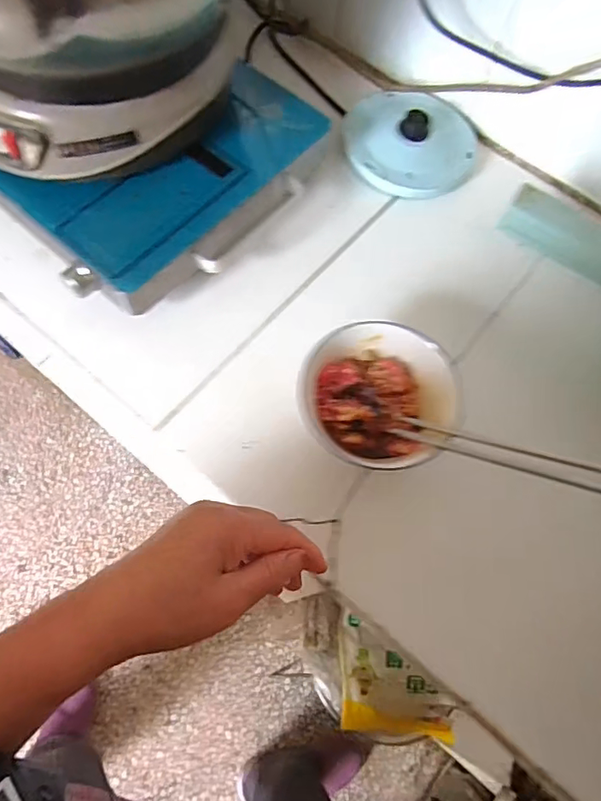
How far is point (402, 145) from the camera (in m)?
0.556
